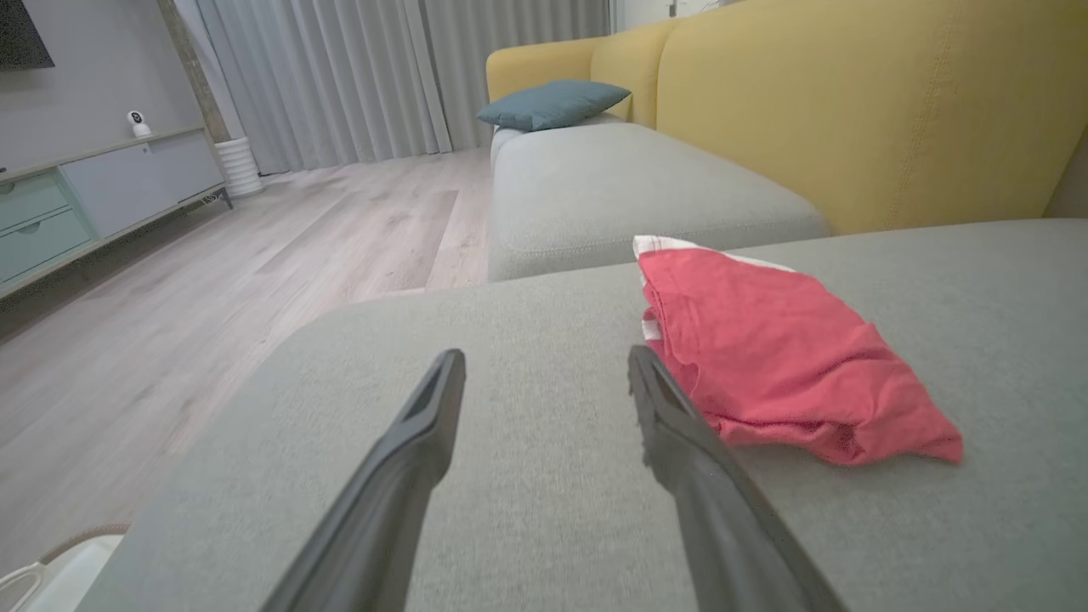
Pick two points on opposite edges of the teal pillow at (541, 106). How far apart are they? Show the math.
Real size ~ 64.8 cm
Opposite edges: (477, 117), (630, 92)
Size in pixels = sqrt((630 - 477)**2 + (117 - 92)**2) = 155 px
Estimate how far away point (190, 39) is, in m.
2.69
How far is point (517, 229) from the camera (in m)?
0.70
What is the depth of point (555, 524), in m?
0.22
